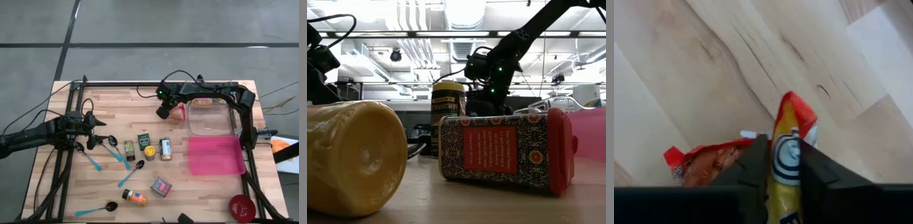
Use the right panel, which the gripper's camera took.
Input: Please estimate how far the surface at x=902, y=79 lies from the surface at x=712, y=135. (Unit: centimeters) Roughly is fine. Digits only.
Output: 14
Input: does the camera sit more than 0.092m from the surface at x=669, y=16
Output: Yes.
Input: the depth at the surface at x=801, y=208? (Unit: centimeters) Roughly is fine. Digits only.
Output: 8
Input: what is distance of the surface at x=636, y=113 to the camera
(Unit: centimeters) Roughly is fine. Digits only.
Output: 13
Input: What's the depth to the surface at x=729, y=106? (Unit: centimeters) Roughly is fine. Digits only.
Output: 13
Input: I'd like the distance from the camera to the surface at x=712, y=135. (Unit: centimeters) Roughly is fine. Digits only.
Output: 13
